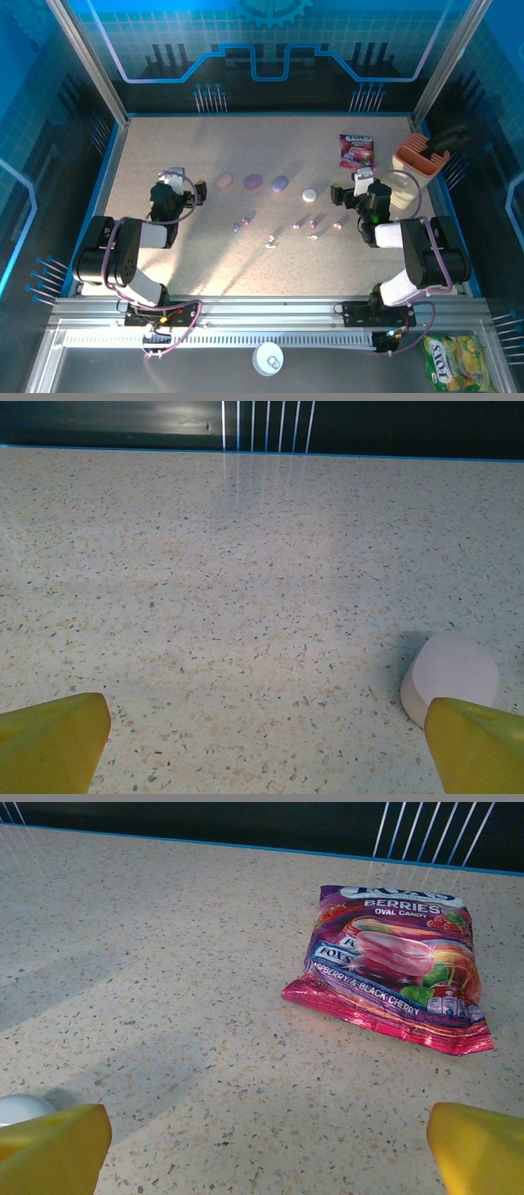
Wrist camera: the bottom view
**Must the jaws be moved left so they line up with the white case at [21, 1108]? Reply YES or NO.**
YES.

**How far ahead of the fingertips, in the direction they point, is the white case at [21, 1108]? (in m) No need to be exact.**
Approx. 0.05 meters.

